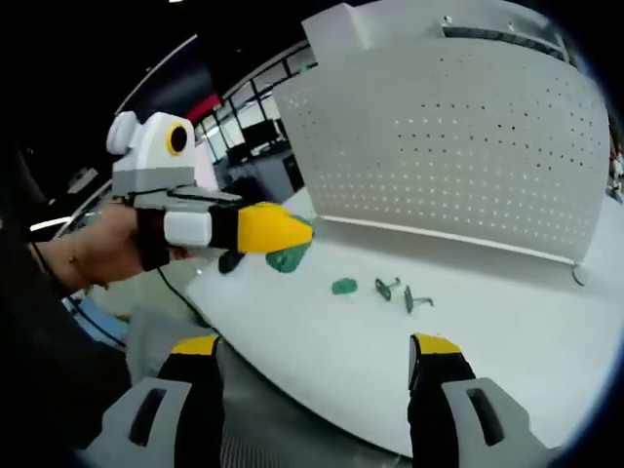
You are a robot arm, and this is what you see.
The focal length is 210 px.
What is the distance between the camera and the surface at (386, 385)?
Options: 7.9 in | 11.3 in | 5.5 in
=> 7.9 in
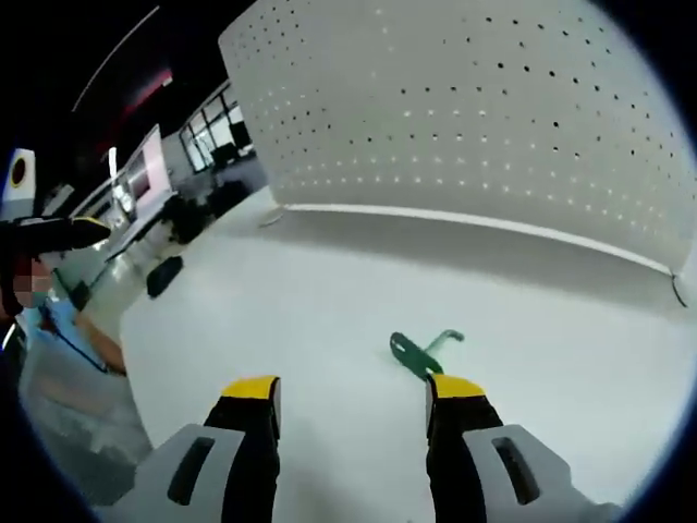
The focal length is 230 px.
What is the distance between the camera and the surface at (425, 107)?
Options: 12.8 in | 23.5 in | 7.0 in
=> 7.0 in
